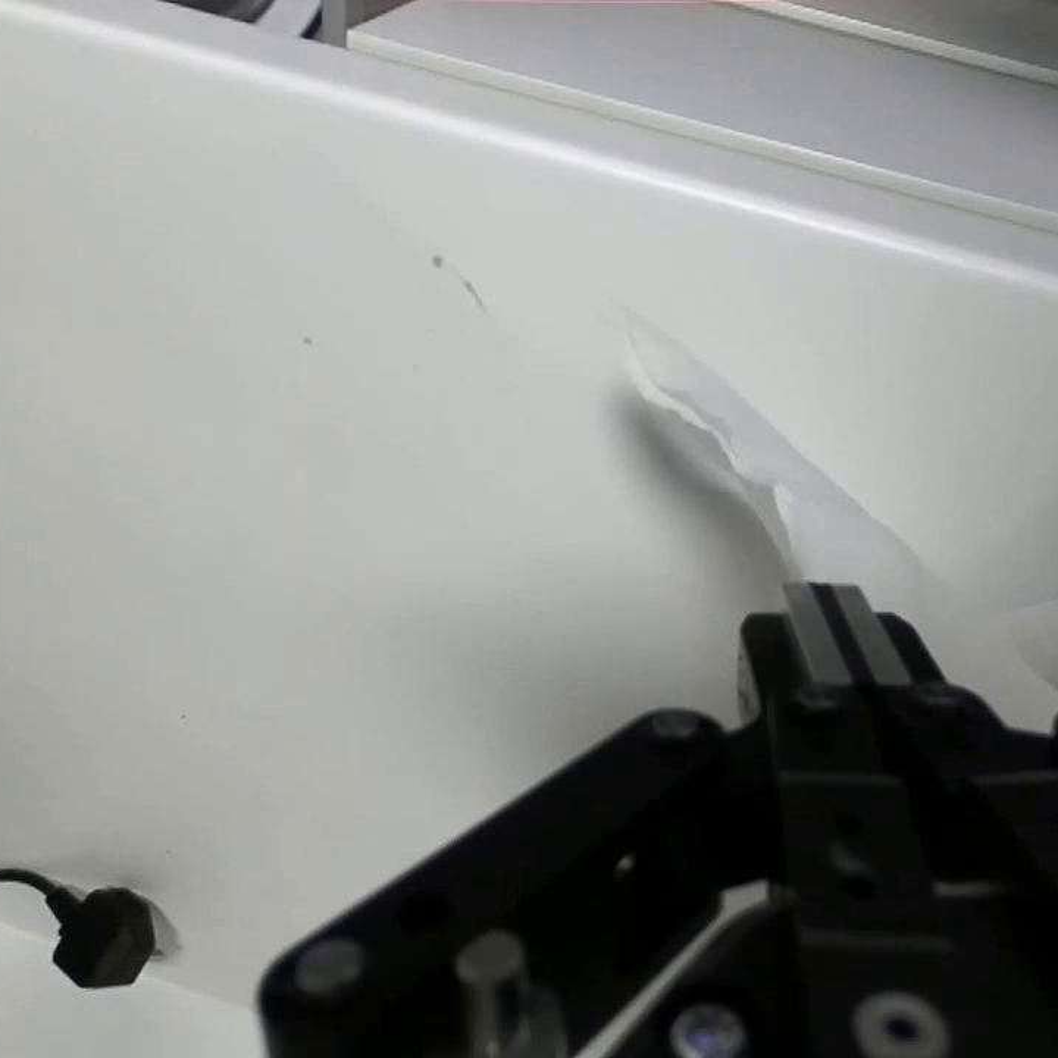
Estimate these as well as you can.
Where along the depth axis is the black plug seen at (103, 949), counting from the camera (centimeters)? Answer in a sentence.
From the viewpoint of this photo, the black plug seen at (103, 949) is 53.4 cm away.
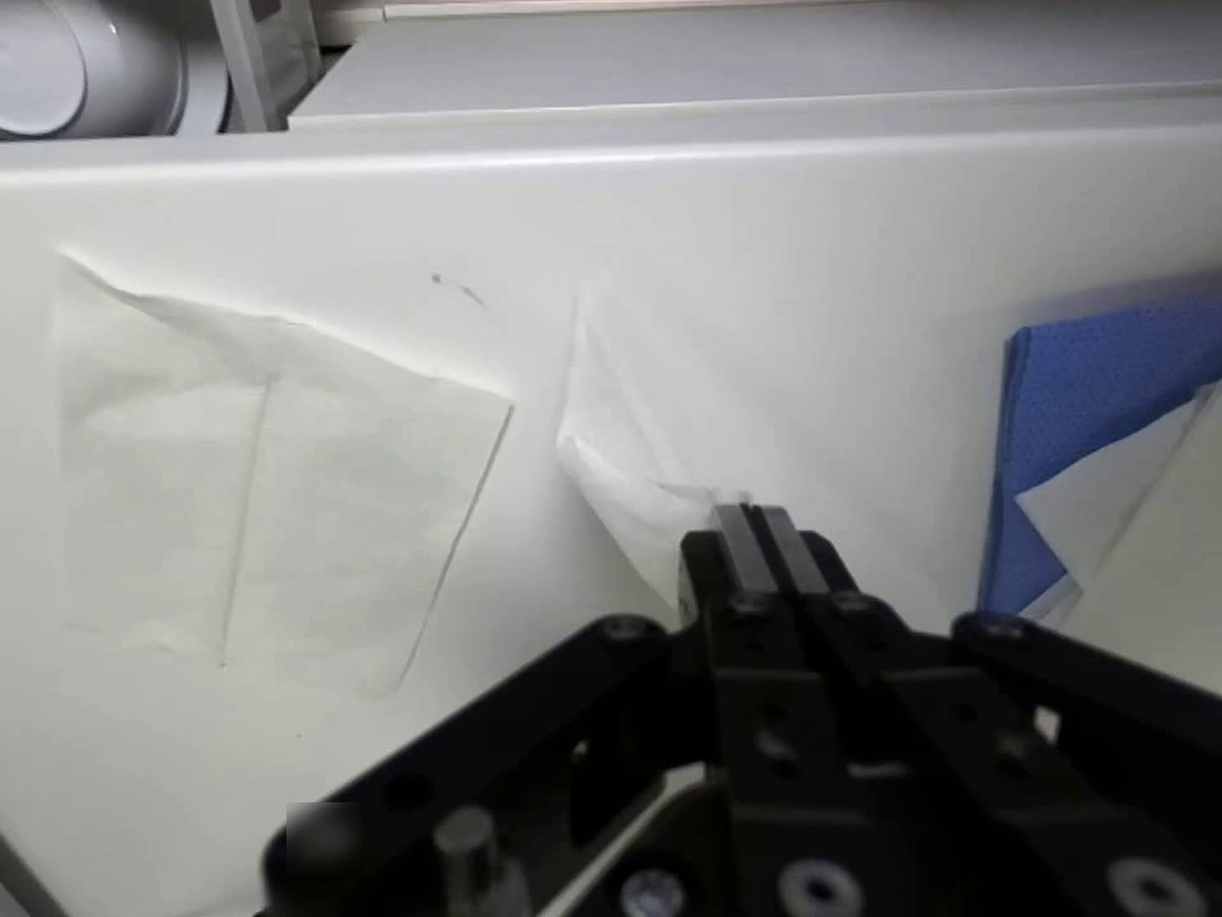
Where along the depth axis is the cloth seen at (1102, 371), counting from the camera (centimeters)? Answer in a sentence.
From the viewpoint of this photo, the cloth seen at (1102, 371) is 30.0 cm away.
